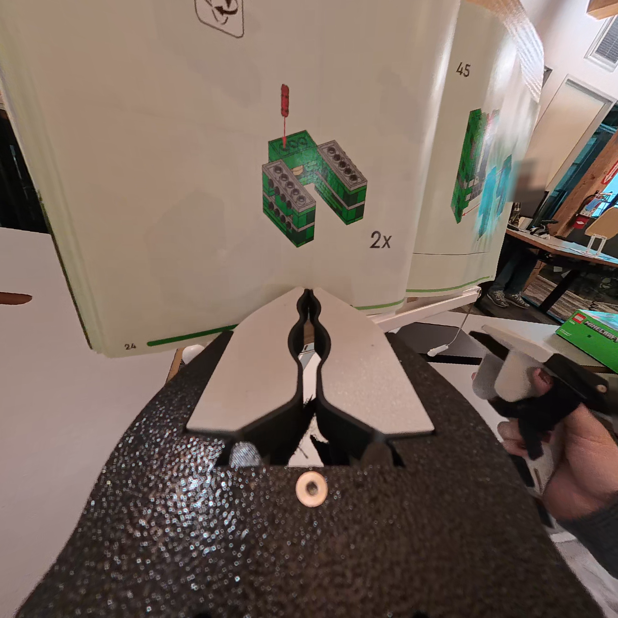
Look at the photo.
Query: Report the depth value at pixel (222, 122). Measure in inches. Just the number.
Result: 3.8
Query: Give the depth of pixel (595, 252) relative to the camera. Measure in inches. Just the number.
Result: 91.4
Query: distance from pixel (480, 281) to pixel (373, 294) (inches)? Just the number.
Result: 7.7
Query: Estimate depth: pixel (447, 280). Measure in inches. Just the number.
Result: 8.7
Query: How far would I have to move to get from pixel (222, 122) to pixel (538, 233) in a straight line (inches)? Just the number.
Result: 129.8
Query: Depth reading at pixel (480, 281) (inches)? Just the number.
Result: 11.3
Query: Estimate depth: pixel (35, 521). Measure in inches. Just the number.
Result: 5.5
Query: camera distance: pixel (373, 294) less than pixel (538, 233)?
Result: yes
